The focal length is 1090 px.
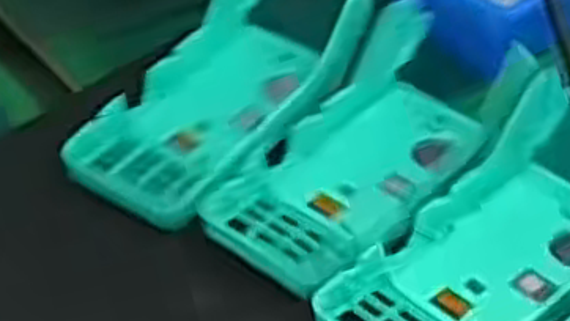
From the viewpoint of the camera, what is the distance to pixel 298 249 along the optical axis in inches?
20.01

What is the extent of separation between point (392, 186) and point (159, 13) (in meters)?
0.32

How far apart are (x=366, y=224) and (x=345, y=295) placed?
0.06m

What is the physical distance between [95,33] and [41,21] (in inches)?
1.71

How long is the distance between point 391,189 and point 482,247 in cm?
5.9

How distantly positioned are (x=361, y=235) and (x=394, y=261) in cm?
3.1

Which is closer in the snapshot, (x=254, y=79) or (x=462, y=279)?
(x=462, y=279)

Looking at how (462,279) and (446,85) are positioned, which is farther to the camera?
(446,85)

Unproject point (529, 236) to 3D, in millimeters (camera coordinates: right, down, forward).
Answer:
(113, 35, 507)

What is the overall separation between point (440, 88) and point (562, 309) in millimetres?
212

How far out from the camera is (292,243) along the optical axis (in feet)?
1.68

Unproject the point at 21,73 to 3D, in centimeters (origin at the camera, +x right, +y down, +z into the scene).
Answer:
(-15.3, -5.1, 63.0)

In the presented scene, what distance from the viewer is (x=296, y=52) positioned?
2.014ft

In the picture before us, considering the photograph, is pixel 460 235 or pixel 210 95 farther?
pixel 210 95

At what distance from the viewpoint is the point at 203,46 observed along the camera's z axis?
0.60 meters

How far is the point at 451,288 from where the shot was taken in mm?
481

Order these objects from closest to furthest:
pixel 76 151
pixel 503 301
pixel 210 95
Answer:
pixel 503 301 < pixel 76 151 < pixel 210 95

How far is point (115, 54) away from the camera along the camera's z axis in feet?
2.64

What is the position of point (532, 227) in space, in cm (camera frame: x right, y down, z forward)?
(11.5, 3.1, 51.3)

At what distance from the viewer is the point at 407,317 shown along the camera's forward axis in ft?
1.54

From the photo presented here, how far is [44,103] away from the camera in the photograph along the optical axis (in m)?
0.61

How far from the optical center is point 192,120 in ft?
1.87

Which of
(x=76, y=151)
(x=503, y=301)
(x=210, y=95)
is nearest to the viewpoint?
(x=503, y=301)
